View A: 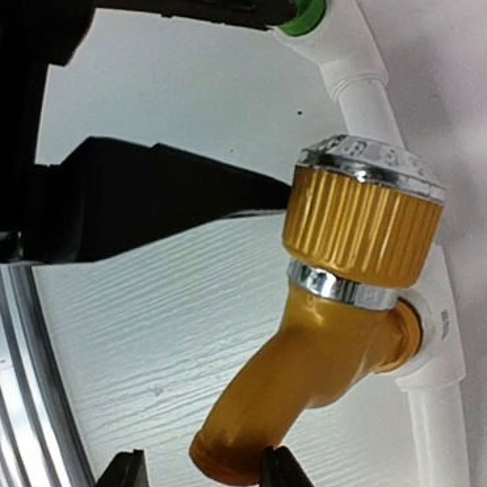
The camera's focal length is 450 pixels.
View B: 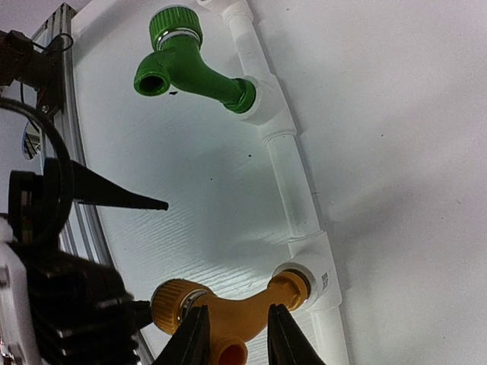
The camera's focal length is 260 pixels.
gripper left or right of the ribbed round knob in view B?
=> Right.
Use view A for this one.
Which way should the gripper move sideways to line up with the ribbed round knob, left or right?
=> Right.
